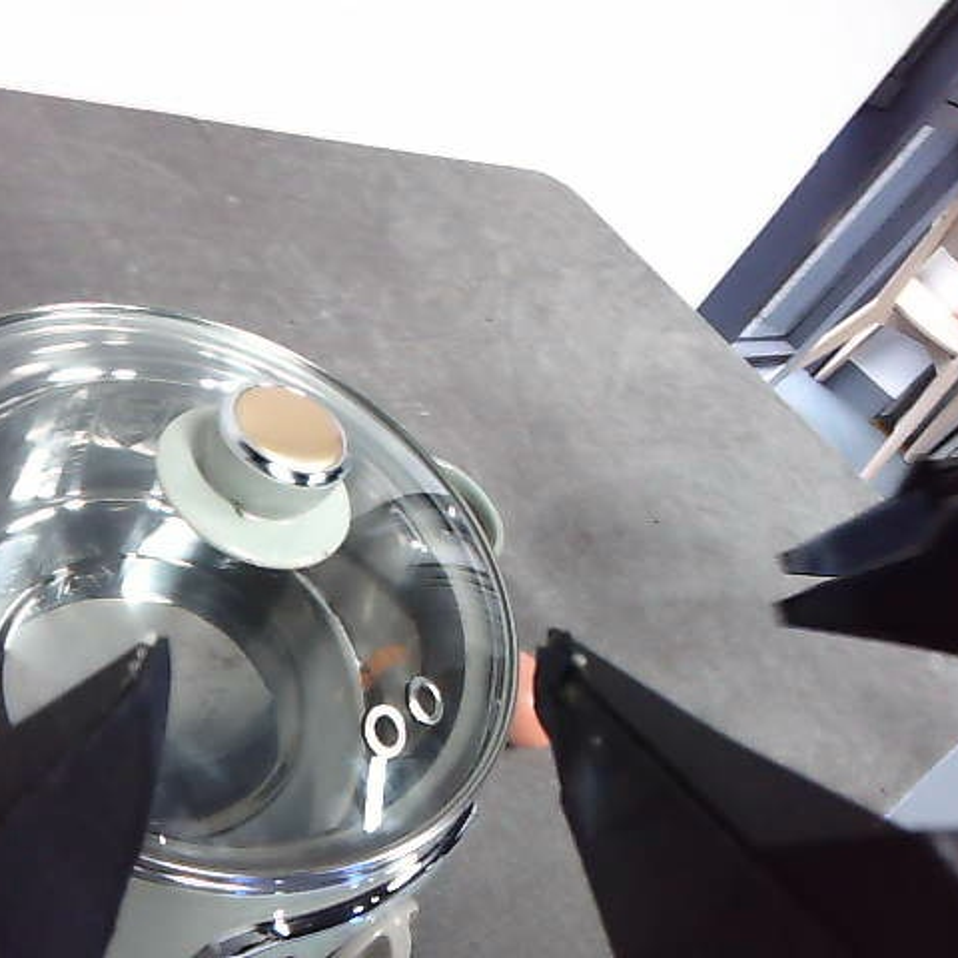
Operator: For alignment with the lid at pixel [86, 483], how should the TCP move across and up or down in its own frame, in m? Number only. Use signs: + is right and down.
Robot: [-0.117, 0.067]
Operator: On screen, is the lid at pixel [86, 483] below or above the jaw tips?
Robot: above
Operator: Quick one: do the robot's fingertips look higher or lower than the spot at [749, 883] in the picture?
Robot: higher
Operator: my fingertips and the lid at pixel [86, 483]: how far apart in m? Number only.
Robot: 0.286
